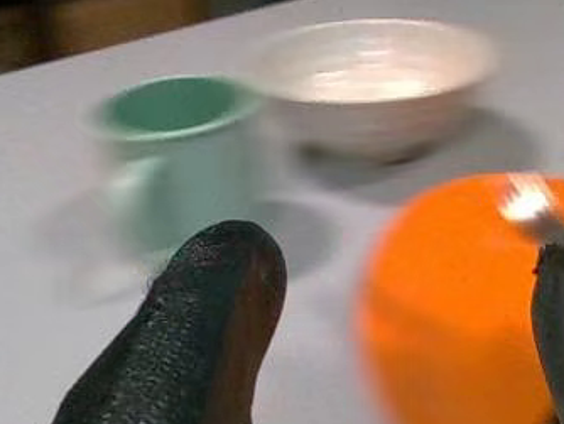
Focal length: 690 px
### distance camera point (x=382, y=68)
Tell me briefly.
Close to 19.9 inches.

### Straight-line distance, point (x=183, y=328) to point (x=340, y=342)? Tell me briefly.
Around 9.8 inches, point to point.

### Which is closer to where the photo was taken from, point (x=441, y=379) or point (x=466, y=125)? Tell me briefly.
Point (x=441, y=379), I think.

